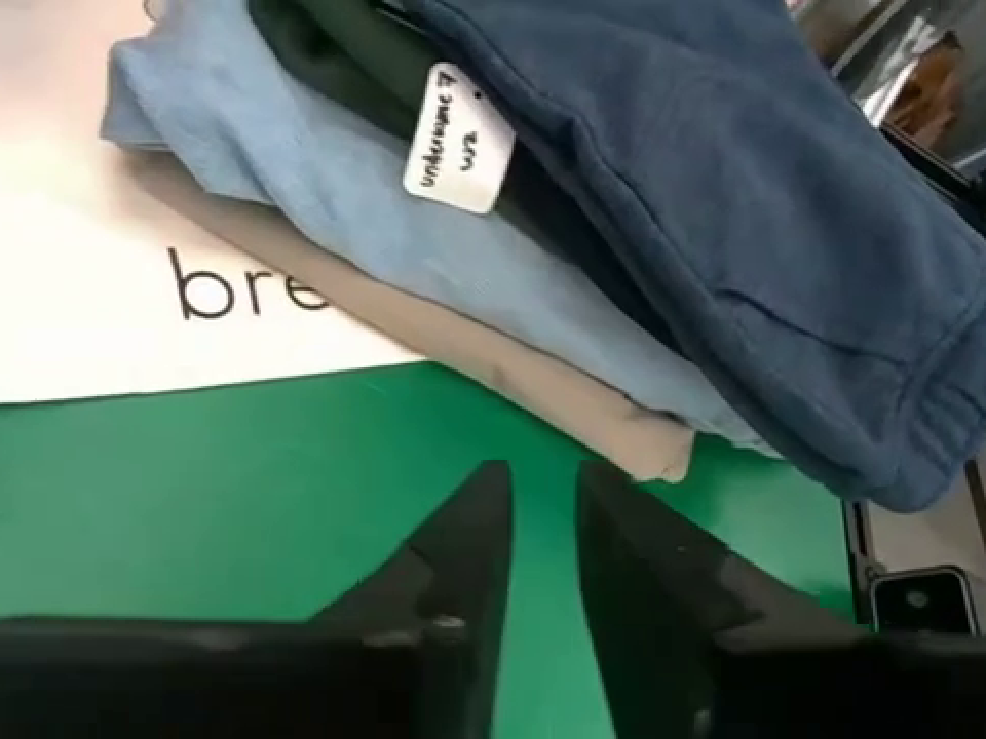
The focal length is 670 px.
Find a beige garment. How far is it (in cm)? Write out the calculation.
Location: (633, 434)
Edges: (138, 180), (687, 465)
Span in the image = √((687 - 138)² + (465 - 180)²) = 619 px
Physical span ≈ 26.6 cm
Depth = focal length × physical span / span in the image = 670 × 26.6 / 619 = 28.8 cm
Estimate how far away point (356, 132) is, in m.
0.25
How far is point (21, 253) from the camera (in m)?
0.23
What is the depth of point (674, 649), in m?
0.06
